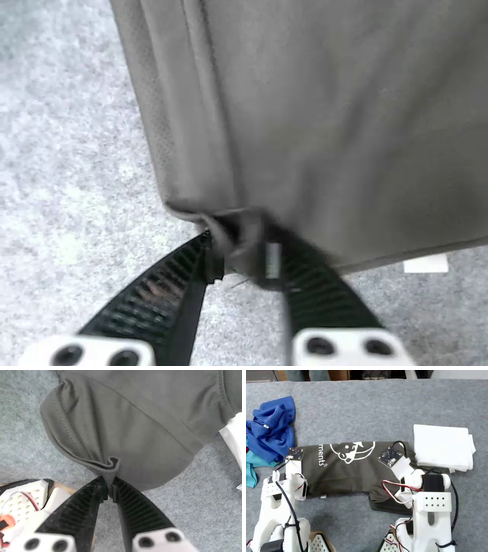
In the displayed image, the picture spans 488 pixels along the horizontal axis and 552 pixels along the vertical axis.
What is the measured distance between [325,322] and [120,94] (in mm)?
91

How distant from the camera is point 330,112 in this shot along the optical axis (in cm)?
11.4

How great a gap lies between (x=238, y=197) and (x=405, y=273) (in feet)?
0.227

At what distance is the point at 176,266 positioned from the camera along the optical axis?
104 mm

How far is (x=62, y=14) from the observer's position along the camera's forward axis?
108 millimetres

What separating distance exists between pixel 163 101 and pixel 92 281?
0.253 feet

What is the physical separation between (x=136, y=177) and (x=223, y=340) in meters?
0.076

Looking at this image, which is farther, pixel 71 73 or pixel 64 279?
pixel 64 279

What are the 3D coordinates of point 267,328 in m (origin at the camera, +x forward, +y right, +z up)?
(0.140, 0.013, -0.060)

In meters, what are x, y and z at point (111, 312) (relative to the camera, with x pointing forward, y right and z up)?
(0.086, -0.031, -0.033)

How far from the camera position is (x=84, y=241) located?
0.132 m

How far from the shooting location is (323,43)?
10.6cm

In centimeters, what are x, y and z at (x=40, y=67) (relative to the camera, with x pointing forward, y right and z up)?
(11.3, -6.3, 3.6)

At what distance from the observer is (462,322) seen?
13.6 cm

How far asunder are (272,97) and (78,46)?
6.3 centimetres

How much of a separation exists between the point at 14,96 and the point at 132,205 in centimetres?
5.3

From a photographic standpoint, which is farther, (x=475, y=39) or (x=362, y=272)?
(x=362, y=272)

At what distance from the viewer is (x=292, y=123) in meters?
0.115

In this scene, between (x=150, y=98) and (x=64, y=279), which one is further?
(x=64, y=279)

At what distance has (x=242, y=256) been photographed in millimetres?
116

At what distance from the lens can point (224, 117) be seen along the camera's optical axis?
114 millimetres
